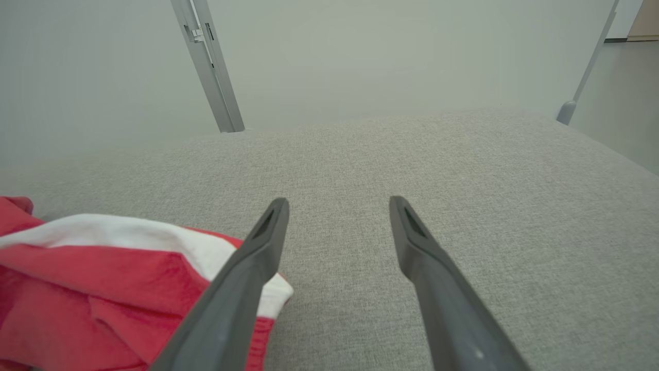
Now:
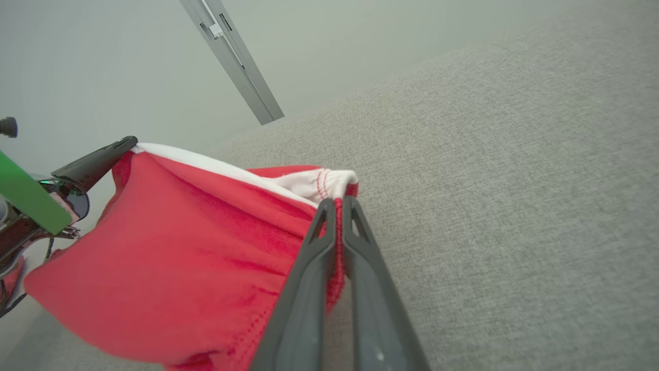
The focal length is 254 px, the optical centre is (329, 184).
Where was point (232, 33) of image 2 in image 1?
[213, 42]
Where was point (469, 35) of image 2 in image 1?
[412, 103]
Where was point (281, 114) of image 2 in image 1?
[242, 128]
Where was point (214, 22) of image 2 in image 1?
[198, 28]
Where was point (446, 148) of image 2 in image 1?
[362, 187]
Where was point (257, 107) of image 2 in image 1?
[220, 115]
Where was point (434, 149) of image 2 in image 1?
[355, 186]
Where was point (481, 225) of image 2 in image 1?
[369, 242]
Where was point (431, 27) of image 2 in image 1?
[384, 89]
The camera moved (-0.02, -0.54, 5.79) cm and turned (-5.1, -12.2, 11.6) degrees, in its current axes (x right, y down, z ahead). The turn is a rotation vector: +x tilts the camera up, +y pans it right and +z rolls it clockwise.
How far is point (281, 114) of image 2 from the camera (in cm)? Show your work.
Same point in image 1: (242, 128)
Lens distortion: small
Without the rotation = (242, 128) rotated by (5.1, 12.2, -11.6) degrees = (286, 120)
Parallax in y = 120 - 114 = 6 px, too small to triangulate
Depth ~ 67.1 cm
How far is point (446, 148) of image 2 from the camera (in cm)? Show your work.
Same point in image 1: (362, 187)
Lens distortion: small
Without the rotation = (362, 187) rotated by (5.1, 12.2, -11.6) degrees = (417, 151)
Parallax in x = 417 - 446 = -29 px
Pixels from centre = 417 - 329 = 88 px
Depth = (focal length * move right - pixels from centre * move ahead) / parallax = (254 * (-0.02) - 88 * 5.79) / (-29) = (-5.08 - 509.52) / (-29) = -514.6 / (-29) = 17.7 cm
